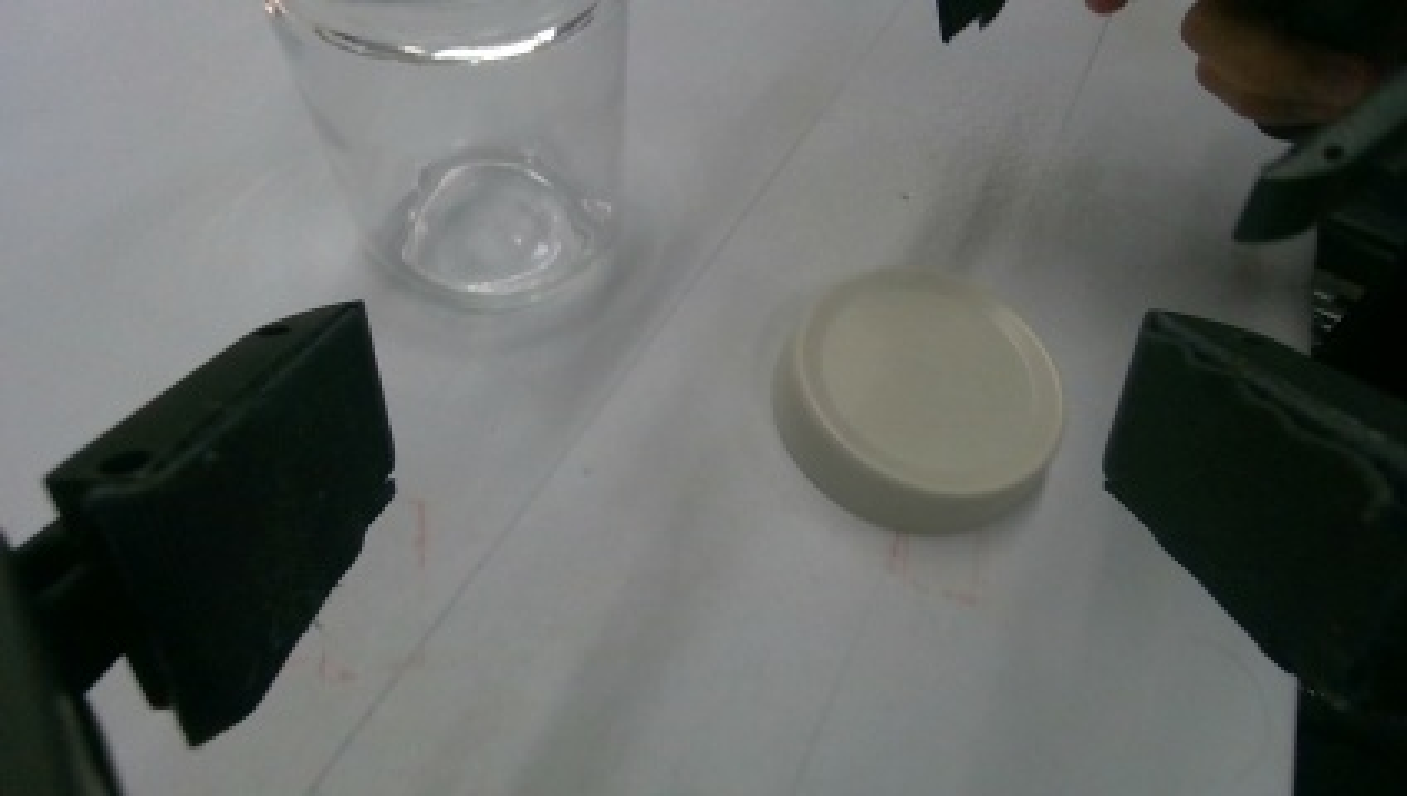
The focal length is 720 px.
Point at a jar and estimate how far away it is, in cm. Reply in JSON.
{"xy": [472, 150], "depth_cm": 18.5}
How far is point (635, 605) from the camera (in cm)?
18.2
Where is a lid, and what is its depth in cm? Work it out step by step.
Location: (927, 396)
Edges: (803, 326), (1038, 482)
Size in pixels = sqrt((1038 - 803)^2 + (482 - 326)^2) = 282 px
True size: about 7.7 cm
Distance = focal length * true size / size in pixels = 720 * 7.7 / 282 = 19.7 cm
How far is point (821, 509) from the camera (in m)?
0.20
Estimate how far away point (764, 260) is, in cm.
25.3
